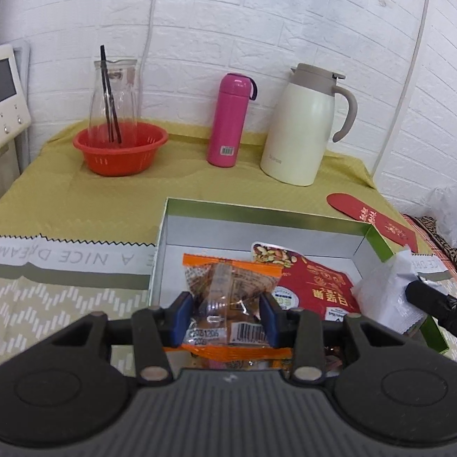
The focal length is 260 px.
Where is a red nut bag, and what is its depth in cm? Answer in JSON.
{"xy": [316, 285], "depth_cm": 24.0}
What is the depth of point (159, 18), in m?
0.386
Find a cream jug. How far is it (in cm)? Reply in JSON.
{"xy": [305, 127], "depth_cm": 48.3}
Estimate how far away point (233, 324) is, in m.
0.135
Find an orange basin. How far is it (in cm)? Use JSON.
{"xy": [121, 149], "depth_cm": 38.2}
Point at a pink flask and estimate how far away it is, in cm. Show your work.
Position in the image: (230, 120)
Opposite edges: (213, 117), (244, 123)
Apparent size = √((244 - 213)² + (123 - 117)²) = 32 px
Physical size ≈ 6.3 cm
Depth = focal length · physical size / apparent size = 260 · 6.3 / 32 = 51.2 cm
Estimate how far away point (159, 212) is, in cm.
37.3
